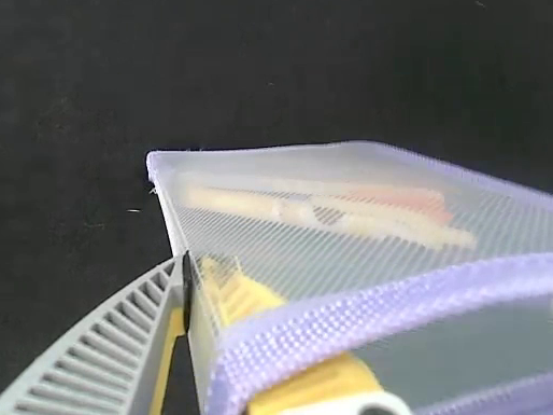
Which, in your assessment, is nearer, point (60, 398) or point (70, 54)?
point (60, 398)

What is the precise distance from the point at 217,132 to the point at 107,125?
74 millimetres

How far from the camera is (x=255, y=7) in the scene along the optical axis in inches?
13.18

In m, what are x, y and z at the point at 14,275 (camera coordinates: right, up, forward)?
(-0.165, -0.043, 0.301)

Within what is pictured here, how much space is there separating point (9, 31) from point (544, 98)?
36.8cm

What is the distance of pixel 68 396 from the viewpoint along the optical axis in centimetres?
8.7

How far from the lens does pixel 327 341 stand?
0.10m

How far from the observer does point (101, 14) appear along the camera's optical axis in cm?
32.7

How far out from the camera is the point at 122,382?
0.304 feet

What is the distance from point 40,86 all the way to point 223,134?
12.8 cm

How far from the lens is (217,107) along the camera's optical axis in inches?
12.71

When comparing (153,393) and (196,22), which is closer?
(153,393)

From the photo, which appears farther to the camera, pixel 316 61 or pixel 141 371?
pixel 316 61

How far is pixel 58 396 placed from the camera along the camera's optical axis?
0.09 metres

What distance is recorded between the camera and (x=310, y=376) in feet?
0.31

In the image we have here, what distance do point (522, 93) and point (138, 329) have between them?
12.60 inches

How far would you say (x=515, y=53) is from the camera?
34.1 centimetres

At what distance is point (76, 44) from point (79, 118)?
5.2 centimetres

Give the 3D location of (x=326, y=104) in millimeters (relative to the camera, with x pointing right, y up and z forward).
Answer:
(34, 70, 328)

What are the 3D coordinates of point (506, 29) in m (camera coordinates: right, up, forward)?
(0.159, 0.123, 0.342)

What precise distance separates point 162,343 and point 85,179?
228 mm
